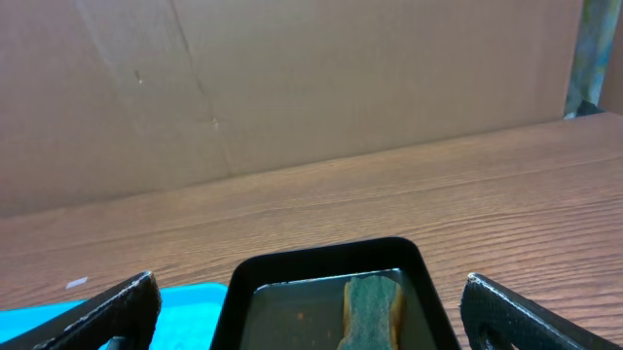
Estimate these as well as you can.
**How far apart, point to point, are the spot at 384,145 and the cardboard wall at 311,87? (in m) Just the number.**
0.186

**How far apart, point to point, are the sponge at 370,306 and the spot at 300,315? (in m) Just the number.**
0.079

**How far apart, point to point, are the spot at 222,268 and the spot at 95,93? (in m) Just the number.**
0.422

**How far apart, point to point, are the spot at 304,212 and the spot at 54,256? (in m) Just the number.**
0.412

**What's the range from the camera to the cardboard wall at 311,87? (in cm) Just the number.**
57.6

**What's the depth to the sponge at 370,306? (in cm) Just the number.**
26.7

